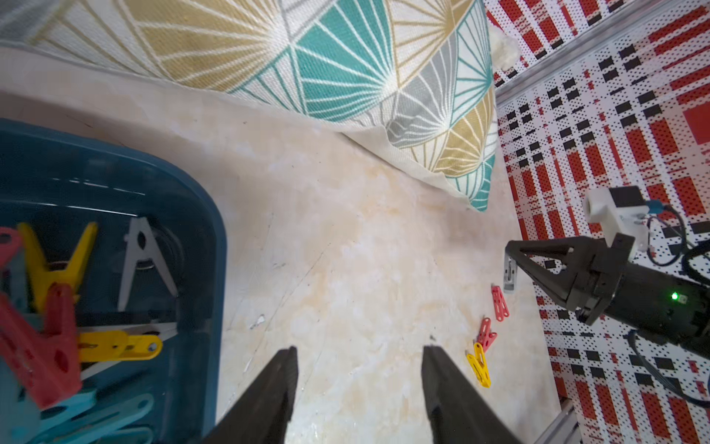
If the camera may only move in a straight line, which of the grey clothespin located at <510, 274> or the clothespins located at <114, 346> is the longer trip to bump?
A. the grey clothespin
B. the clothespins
A
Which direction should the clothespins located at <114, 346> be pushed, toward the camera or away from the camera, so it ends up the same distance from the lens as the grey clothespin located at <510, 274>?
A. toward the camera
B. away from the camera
B
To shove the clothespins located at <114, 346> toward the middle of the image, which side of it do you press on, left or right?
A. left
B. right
A
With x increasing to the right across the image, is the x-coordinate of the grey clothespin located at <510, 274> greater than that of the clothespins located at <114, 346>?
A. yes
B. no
A
